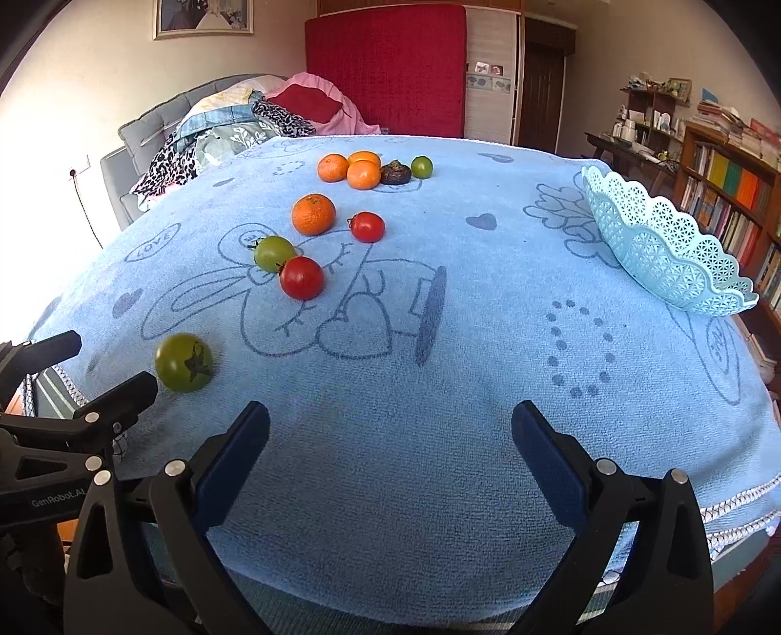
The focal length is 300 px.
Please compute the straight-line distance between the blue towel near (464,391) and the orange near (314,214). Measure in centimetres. 18.5 centimetres
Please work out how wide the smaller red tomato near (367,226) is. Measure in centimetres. 2.8 centimetres
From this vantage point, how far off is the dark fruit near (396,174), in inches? 12.8 inches
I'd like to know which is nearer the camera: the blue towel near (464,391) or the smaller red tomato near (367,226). the blue towel
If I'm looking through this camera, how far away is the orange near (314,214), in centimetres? 23.7 centimetres
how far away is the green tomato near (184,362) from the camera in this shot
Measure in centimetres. 12.8 centimetres
